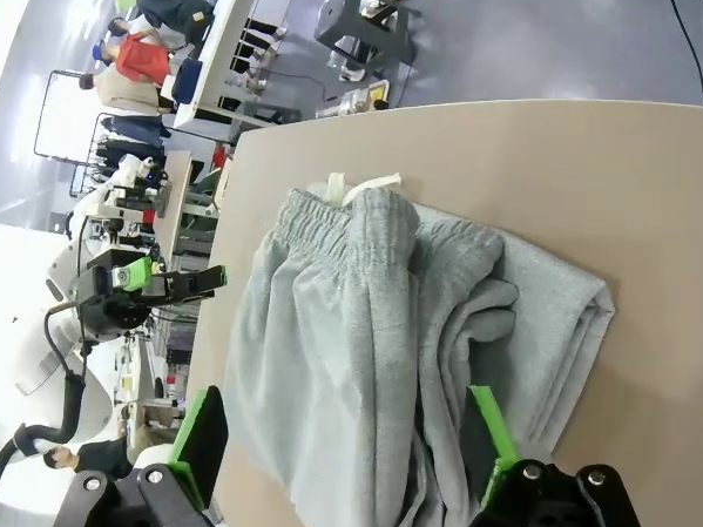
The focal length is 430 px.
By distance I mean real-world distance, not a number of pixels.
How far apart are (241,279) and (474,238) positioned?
44.0cm

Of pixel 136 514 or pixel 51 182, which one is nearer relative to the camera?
pixel 136 514

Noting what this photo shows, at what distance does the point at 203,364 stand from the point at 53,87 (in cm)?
418.7

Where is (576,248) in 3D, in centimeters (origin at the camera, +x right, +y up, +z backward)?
(11.3, 0.8, -19.2)

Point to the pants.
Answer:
(379, 336)

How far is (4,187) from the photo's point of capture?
3.249 metres

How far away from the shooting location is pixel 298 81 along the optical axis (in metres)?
2.867

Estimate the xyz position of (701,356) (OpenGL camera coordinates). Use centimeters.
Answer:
(14.5, -3.7, -13.0)

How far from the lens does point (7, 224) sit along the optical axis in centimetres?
304.4

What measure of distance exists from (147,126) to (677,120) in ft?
13.639

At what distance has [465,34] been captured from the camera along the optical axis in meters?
1.527

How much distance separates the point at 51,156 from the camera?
3446 millimetres

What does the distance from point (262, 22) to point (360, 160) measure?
3.643 m

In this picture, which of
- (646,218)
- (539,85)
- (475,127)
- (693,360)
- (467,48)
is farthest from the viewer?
(467,48)

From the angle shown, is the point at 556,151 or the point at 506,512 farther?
the point at 556,151

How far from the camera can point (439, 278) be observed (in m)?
0.212

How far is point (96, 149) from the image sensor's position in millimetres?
3355

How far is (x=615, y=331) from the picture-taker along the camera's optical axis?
0.168 meters
